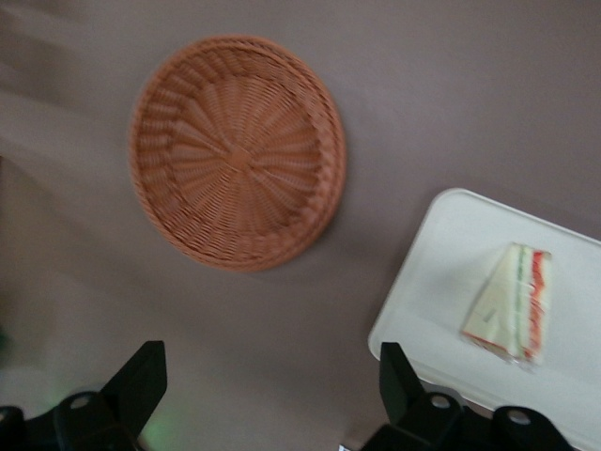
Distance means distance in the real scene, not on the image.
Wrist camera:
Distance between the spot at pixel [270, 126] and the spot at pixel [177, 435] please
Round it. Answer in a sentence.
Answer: Measured in 3D, the distance from the spot at pixel [270, 126] to the spot at pixel [177, 435] is 55 cm.
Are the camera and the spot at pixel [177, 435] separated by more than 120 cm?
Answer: no
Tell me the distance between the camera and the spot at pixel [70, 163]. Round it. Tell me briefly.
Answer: The spot at pixel [70, 163] sits 57 cm from the camera.
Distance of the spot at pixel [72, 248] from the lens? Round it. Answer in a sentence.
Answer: The image puts the spot at pixel [72, 248] at a depth of 60 cm.
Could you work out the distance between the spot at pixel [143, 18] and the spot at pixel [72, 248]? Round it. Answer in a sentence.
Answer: The distance of the spot at pixel [143, 18] from the spot at pixel [72, 248] is about 38 cm.
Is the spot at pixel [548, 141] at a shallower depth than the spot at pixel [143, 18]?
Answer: yes
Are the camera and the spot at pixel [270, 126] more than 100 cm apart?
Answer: no
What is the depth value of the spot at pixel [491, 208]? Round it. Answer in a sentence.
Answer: Seen from the camera, the spot at pixel [491, 208] lies at a depth of 46 cm.
